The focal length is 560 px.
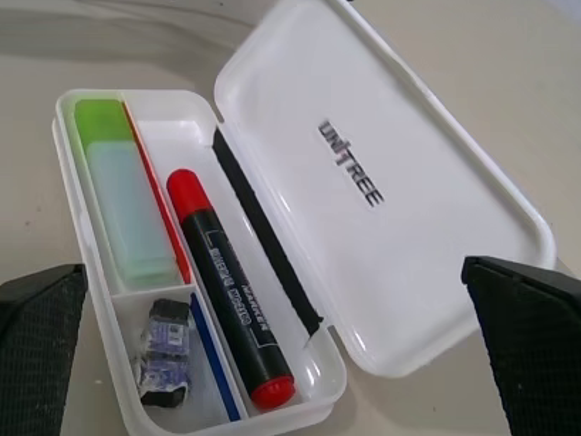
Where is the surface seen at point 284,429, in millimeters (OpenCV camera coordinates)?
(-2, 80, 211)

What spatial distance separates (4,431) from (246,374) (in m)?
0.162

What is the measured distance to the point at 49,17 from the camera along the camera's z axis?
0.360 metres

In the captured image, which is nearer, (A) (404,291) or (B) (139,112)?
(A) (404,291)

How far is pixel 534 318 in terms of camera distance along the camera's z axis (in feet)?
0.275

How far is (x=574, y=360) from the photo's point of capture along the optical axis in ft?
0.244

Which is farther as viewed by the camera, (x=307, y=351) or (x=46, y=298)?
(x=307, y=351)

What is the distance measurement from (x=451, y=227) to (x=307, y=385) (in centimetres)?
8.5

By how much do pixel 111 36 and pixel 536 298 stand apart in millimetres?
353

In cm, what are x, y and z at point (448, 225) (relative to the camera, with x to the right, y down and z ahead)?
(6.1, 0.3, 22.7)

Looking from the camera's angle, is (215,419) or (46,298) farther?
(215,419)

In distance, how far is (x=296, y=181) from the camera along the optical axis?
286mm

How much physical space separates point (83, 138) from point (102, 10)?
0.536 feet

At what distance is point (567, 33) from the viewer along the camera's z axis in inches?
26.30

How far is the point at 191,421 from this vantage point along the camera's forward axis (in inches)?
7.97

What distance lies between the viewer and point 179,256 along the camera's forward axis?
0.243 metres

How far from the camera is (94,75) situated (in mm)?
339

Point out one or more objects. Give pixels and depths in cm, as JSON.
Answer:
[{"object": "red marker", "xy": [232, 290], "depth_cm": 23.9}, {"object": "green marker", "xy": [127, 200], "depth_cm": 25.4}]
